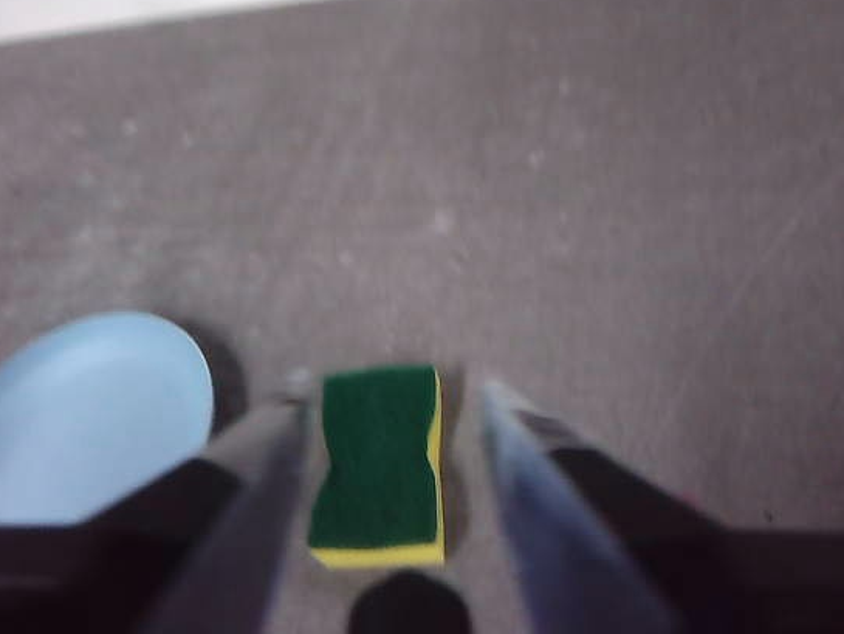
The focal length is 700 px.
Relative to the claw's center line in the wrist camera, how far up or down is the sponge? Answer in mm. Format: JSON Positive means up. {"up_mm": -177}
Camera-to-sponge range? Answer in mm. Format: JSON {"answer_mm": 354}
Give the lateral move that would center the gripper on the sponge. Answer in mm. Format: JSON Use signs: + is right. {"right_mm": -10}
